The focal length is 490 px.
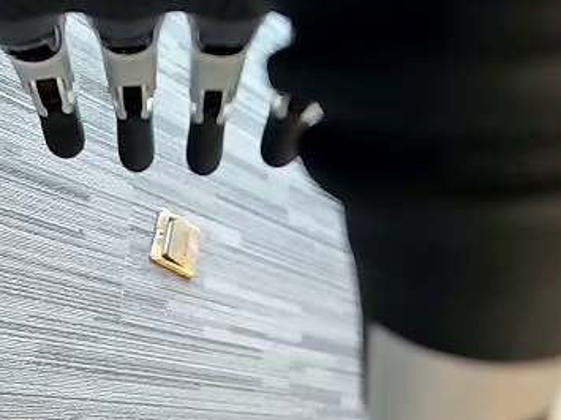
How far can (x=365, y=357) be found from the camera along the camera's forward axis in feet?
0.218

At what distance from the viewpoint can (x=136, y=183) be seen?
0.814 metres

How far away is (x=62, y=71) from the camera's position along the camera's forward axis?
139 mm

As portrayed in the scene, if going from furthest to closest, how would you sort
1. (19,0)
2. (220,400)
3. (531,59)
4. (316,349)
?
(316,349), (220,400), (19,0), (531,59)

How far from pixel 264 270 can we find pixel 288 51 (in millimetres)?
970

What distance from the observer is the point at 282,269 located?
106.9 cm

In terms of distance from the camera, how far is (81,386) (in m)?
0.672

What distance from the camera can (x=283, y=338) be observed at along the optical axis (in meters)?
1.035

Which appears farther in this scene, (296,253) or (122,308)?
(296,253)

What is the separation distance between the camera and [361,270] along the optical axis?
64mm

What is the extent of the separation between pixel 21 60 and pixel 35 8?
0.165 ft

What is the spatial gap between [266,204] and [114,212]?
0.376 metres

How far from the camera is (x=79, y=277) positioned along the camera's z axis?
0.702m

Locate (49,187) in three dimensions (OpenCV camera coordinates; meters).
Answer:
(-0.338, -0.034, 0.692)

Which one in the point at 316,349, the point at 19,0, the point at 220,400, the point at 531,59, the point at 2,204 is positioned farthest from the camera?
the point at 316,349

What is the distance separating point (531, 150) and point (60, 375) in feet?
2.386

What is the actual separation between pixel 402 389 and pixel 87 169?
2.492 ft

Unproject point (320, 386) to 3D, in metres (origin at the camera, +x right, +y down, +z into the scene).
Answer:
(0.086, 0.395, 1.103)

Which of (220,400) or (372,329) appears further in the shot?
(220,400)

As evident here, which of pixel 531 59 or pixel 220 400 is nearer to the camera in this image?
pixel 531 59

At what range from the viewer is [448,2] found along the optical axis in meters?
0.048

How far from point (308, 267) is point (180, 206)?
38.7cm

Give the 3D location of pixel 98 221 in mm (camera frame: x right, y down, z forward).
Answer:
(-285, 19, 745)
